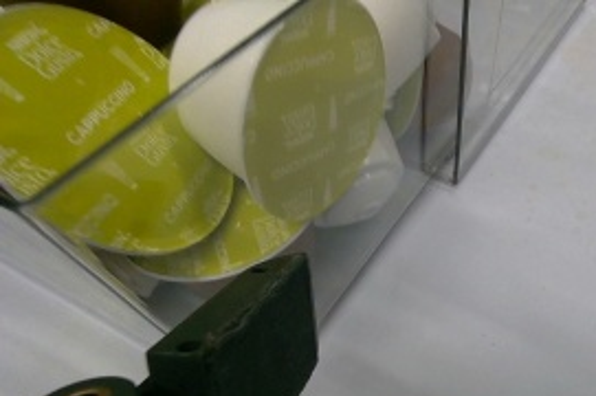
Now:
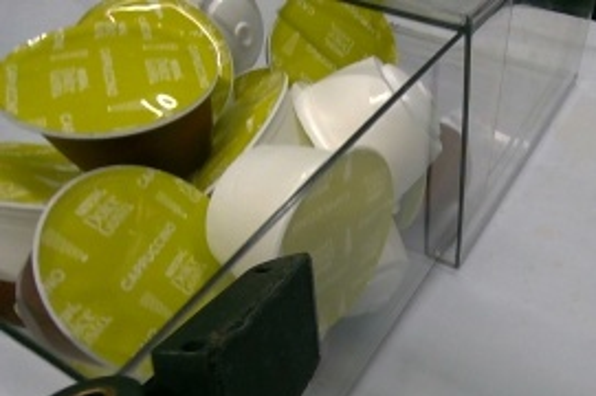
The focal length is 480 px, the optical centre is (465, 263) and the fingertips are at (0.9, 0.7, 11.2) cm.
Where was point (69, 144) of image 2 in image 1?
out of view
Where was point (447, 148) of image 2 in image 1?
[446, 48]
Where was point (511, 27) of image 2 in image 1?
out of view
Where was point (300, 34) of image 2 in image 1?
out of view
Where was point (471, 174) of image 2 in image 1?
[470, 93]
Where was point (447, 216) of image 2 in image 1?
[445, 132]
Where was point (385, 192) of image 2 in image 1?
[376, 68]
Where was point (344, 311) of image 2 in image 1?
[330, 201]
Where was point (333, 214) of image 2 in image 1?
[314, 73]
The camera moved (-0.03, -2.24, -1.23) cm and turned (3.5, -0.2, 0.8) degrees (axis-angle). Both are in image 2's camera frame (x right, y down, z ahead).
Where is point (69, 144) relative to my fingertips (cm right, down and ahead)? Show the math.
In image 1: out of view, so can't triangulate
Estimated depth ≈ 12.2 cm
Right of the camera ≈ -10.2 cm
Down from the camera ≈ -3.1 cm
From the fingertips = (right, down, depth) − fingertips = (-10.2, -3.1, 12.2) − (0.9, 0.7, 11.2) = (-11.1, -3.8, 1.0) cm
Between the fingers? no
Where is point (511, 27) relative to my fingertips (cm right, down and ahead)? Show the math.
In image 1: out of view, so can't triangulate
Estimated depth ≈ 16.8 cm
Right of the camera = (x − centre x) × depth ÷ focal length = (511 − 465) × 16.8 ÷ 480 = 1.6 cm
Down from the camera = (y − centre y) × depth ÷ focal length = (27 − 263) × 16.8 ÷ 480 = -8.3 cm
From the fingertips = (right, down, depth) − fingertips = (1.6, -8.3, 16.8) − (0.9, 0.7, 11.2) = (0.7, -9.0, 5.6) cm
Between the fingers? no
